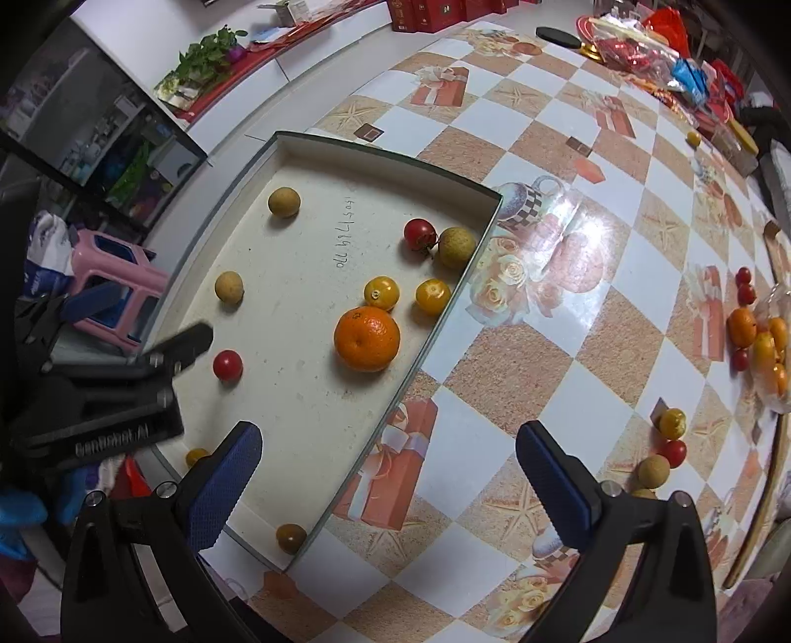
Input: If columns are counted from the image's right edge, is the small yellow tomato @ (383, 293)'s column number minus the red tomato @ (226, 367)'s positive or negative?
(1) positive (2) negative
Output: (2) negative
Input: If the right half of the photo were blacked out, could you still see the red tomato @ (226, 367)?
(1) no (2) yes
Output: (2) yes
